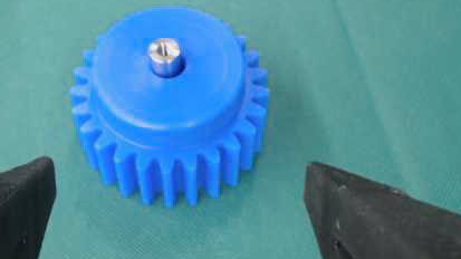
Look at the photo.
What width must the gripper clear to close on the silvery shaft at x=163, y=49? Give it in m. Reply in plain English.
The silvery shaft at x=163, y=49 is approximately 0.012m in width.
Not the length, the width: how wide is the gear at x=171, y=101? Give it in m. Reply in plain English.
From the image, the width of the gear at x=171, y=101 is estimated at 0.078m.
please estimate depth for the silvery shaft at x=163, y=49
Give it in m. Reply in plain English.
From where the picture was taken, the silvery shaft at x=163, y=49 is about 0.275m away.
